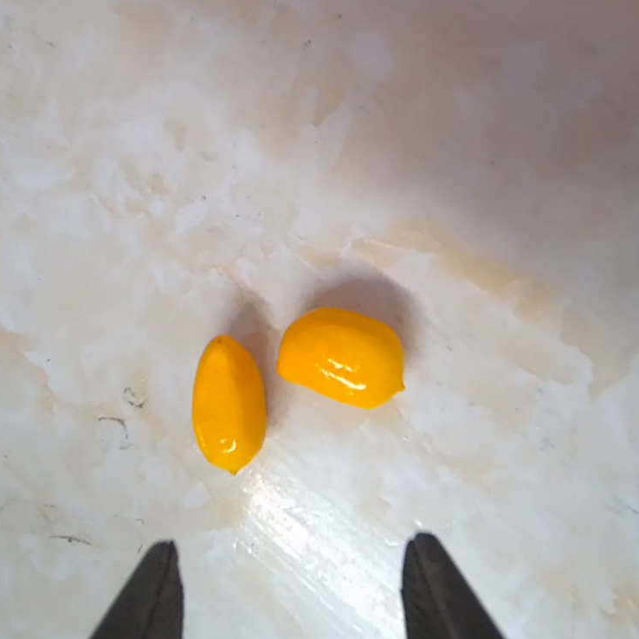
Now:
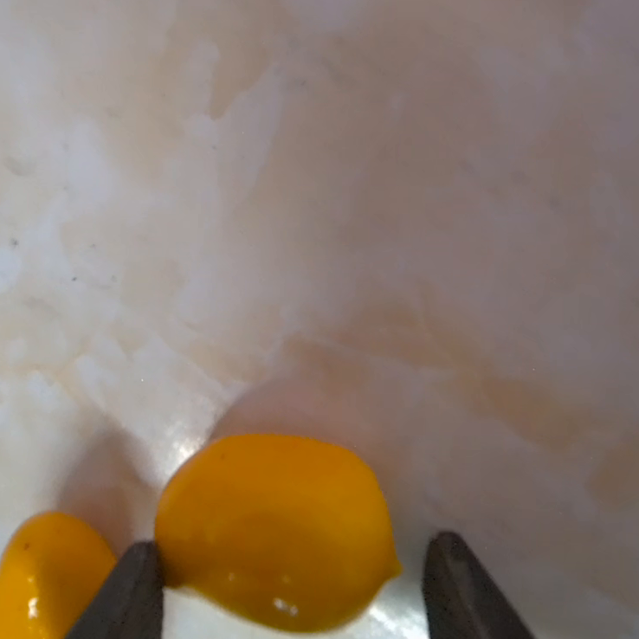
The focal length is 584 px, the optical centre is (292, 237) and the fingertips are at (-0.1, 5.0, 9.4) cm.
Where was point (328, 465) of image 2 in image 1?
[370, 322]
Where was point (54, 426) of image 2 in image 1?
[222, 299]
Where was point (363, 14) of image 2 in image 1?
[393, 72]
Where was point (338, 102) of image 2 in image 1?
[381, 116]
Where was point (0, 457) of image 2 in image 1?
[190, 319]
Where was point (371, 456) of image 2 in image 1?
[399, 303]
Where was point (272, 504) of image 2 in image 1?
[344, 339]
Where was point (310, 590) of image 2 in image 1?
[368, 384]
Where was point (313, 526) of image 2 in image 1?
[367, 351]
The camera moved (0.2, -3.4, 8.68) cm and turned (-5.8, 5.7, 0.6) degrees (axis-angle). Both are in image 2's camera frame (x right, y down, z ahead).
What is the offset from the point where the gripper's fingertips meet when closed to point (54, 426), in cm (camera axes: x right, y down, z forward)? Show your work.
Same point in image 1: (222, 299)
Lens distortion: small
Without the rotation = (222, 299) rotated by (5.8, -5.7, -0.6) degrees = (163, 241)
Parallax in y = 241 - 426 = -185 px
Pixels from centre = 241 - 237 = 4 px
Depth = (focal length * move down - pixels from centre * move ahead) / parallax = (584 * (-3.4) - 4 * 8.68) / (-185) = (-1985.6 - 34.72) / (-185) = -2020.32 / (-185) = 10.9 cm
Right of the camera: about -4.4 cm
Down from the camera: about 3.3 cm
From the fingertips = (right, down, depth) - fingertips = (-4.4, 3.3, 10.9) - (-0.1, 5.0, 9.4) = (-4.3, -1.7, 1.5) cm
Between the fingers? no
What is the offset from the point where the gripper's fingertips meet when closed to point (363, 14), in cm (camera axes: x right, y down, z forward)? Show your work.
Same point in image 1: (393, 72)
Lens distortion: small
Without the rotation = (393, 72) rotated by (5.8, -5.7, -0.6) degrees = (334, 8)
Parallax in x = 334 - 363 = -29 px
Pixels from centre = 334 - 292 = 42 px
Depth = (focal length * move right - pixels from centre * move ahead) / parallax = (584 * 0.2 - 42 * 8.68) / (-29) = (116.8 - 364.56) / (-29) = -247.76 / (-29) = 8.5 cm
Right of the camera: about 1.0 cm
Down from the camera: about -3.1 cm
From the fingertips = (right, down, depth) - fingertips = (1.0, -3.1, 8.5) - (-0.1, 5.0, 9.4) = (1.1, -8.1, -0.9) cm
Between the fingers? no
